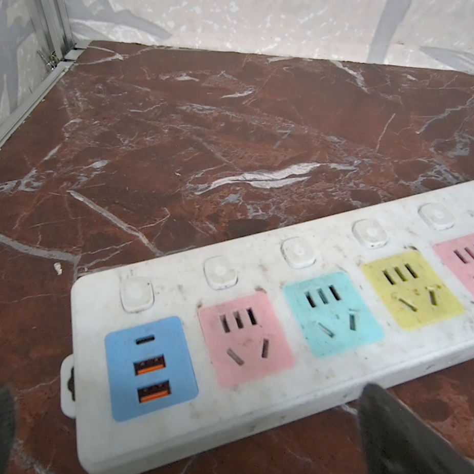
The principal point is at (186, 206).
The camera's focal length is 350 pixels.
Give the white power strip's coordinates in the camera frame, in inches, with axes x right, y down, z forward. (0.7, 2.2, 6.2)
